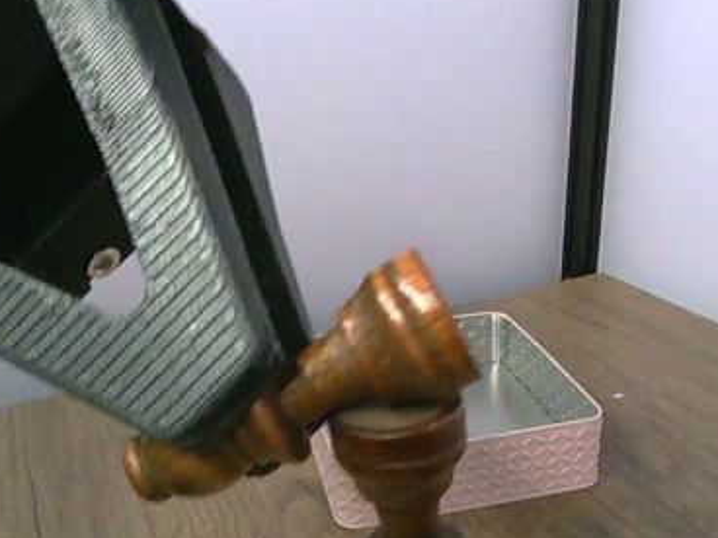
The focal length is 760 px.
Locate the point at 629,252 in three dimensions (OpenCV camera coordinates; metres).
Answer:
(0.288, -0.017, 0.823)

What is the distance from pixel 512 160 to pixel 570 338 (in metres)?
0.224

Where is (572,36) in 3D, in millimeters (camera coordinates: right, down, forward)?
(218, -237, 801)

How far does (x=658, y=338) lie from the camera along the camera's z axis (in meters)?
0.671

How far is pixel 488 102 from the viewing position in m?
0.783

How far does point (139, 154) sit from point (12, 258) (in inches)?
1.95

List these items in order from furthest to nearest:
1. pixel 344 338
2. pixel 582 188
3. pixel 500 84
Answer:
1. pixel 582 188
2. pixel 500 84
3. pixel 344 338

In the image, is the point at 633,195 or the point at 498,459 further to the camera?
the point at 633,195

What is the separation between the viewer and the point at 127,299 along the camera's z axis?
663 millimetres

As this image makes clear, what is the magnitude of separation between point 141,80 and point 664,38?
0.741m

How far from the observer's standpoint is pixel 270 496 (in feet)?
1.564

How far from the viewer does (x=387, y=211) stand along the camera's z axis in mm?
771

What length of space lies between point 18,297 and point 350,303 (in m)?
0.038

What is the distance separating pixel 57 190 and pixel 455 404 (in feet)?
0.264

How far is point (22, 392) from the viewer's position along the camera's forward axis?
670mm

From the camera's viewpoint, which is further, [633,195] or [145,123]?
[633,195]

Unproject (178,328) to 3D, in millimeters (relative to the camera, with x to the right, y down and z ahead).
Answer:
(-20, 7, 82)

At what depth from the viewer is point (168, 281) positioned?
0.083 metres

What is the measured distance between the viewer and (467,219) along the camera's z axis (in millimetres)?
814

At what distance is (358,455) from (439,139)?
0.710 meters

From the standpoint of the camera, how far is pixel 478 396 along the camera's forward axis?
0.598 m

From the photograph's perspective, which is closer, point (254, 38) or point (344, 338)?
point (344, 338)

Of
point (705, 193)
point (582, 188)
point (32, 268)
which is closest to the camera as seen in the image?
point (32, 268)
